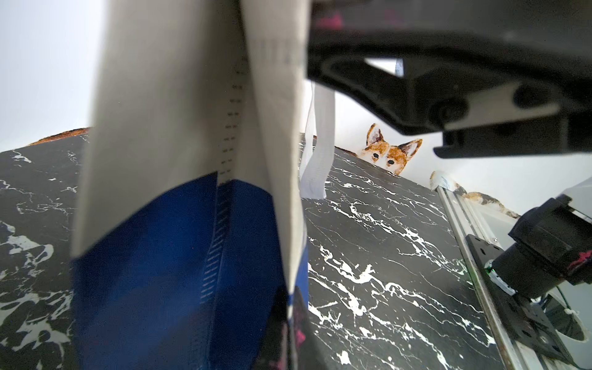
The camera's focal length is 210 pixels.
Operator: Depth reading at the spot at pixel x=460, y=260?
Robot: Roughly 378 mm
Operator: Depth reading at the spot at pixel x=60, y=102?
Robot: Roughly 342 mm
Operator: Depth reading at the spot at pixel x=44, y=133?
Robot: Roughly 337 mm
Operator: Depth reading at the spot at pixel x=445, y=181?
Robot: Roughly 602 mm
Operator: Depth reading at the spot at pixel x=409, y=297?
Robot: Roughly 284 mm
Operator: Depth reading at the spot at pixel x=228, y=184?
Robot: Roughly 93 mm
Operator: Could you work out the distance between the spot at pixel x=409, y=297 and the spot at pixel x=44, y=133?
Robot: Roughly 611 mm
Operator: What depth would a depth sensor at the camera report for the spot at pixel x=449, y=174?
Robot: Roughly 592 mm
